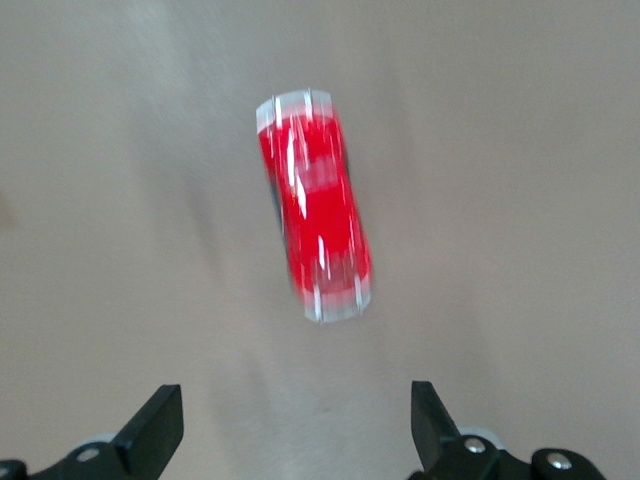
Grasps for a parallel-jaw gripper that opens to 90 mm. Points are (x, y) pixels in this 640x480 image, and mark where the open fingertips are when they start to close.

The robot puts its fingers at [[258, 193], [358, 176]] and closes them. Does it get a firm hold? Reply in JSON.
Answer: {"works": true}

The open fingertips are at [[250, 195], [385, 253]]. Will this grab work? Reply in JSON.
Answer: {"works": true}

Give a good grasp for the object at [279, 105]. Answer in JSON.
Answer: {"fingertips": [[260, 223], [370, 196]]}

